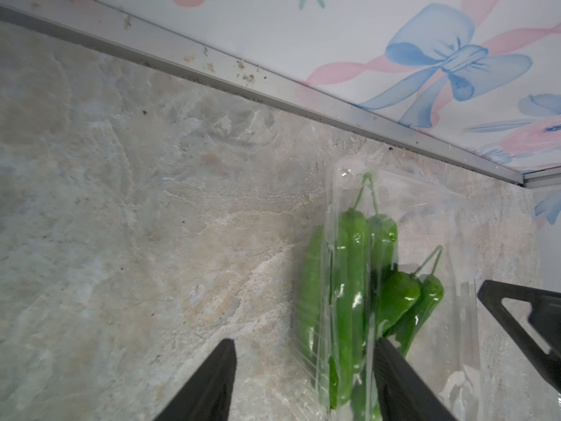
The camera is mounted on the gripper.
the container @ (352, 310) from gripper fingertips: 57 mm
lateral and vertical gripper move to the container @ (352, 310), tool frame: right: 28 mm and down: 27 mm
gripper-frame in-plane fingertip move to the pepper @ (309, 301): right: 3 mm and down: 36 mm
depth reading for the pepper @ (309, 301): 161 mm
